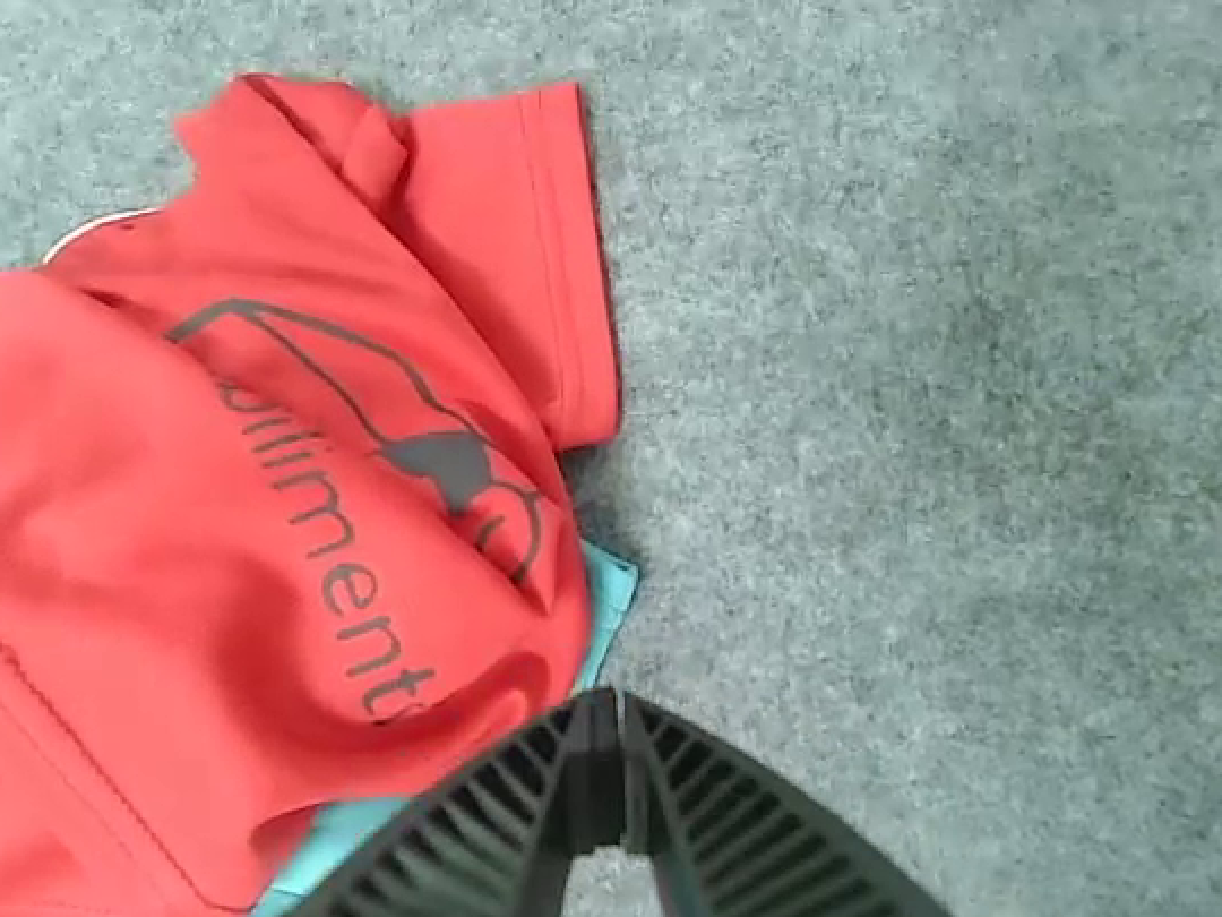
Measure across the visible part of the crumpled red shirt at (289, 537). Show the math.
True size ≈ 17.8 cm
Edge pixels: (289, 80), (289, 859)
Size in the image = 859 − 80 = 779 px
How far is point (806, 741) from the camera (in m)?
0.267
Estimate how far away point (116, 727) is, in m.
0.191
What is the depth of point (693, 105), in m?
0.257
